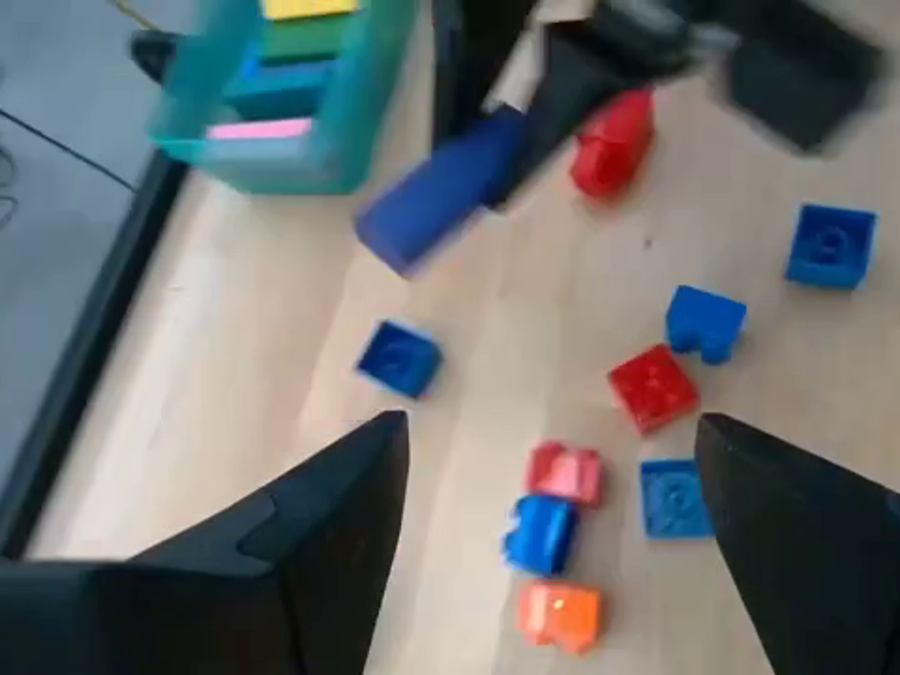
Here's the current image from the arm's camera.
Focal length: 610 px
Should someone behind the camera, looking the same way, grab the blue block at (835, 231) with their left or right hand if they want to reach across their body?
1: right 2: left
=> 2
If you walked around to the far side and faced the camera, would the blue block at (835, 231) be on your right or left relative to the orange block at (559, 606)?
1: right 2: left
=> 2
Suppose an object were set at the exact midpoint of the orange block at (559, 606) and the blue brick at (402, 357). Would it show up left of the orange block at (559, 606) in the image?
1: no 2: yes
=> 2
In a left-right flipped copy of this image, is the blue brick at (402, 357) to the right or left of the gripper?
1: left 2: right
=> 2
